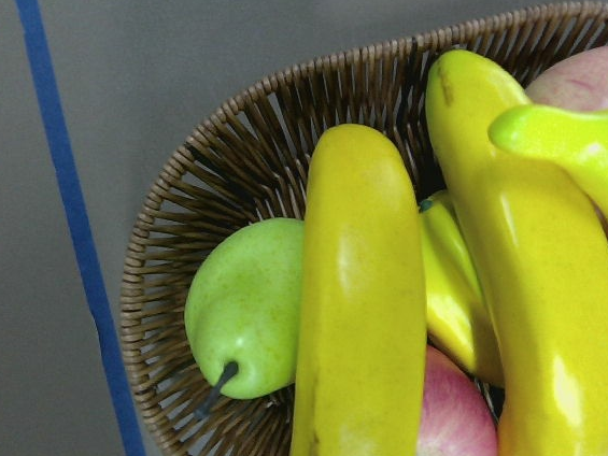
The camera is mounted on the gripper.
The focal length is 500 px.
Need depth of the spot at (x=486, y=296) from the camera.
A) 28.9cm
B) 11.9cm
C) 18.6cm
C)
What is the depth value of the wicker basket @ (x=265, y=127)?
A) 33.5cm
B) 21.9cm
B)
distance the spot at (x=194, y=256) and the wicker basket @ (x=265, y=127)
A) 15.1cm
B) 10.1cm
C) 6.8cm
C)
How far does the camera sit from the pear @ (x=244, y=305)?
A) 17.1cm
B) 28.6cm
A)
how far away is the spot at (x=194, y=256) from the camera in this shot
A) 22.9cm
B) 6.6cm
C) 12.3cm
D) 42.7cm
A)
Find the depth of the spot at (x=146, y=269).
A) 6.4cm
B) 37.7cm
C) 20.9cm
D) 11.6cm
C)
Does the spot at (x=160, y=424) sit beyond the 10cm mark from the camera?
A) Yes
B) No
A)
